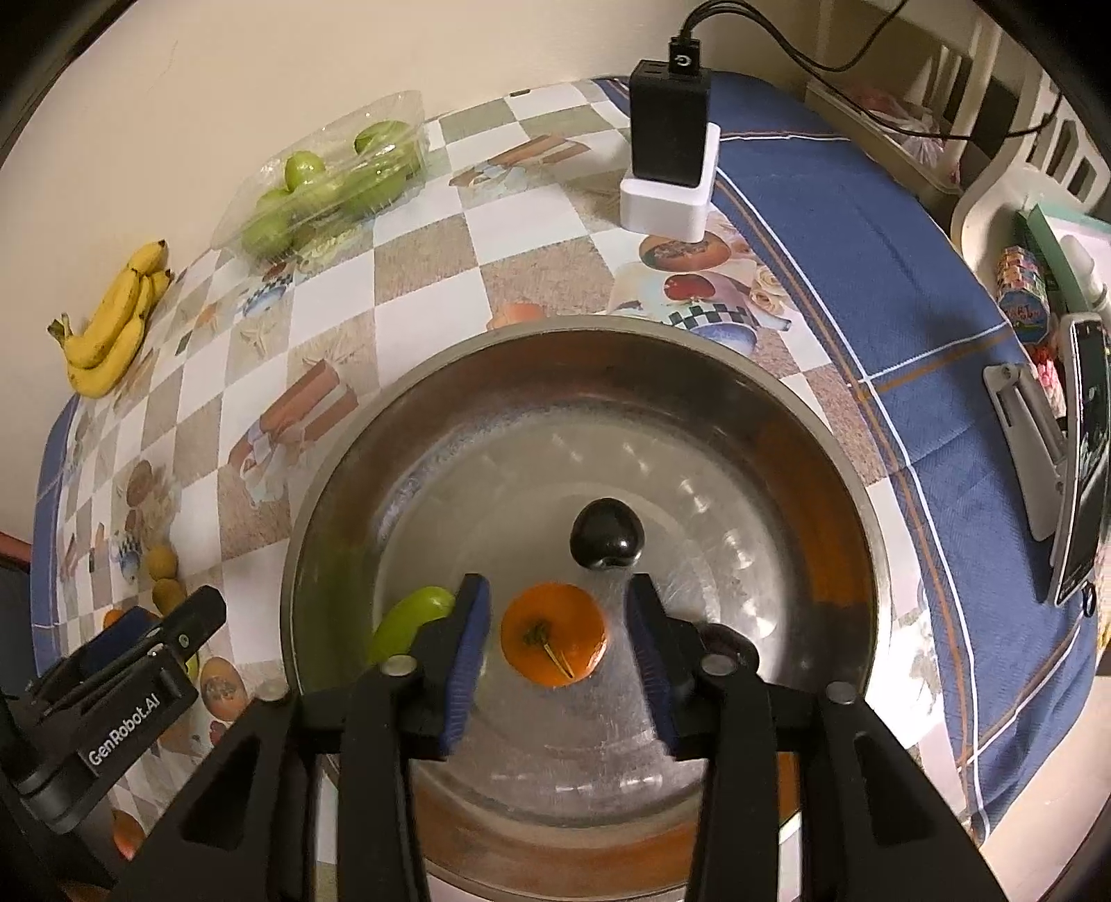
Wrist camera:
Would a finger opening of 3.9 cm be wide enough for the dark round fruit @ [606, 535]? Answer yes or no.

Yes.

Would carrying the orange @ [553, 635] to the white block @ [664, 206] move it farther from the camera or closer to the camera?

Farther.

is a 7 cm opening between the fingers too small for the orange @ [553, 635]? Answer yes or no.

No.

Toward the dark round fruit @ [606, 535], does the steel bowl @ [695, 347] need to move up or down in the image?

Down.

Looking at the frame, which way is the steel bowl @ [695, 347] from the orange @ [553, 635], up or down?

Up.

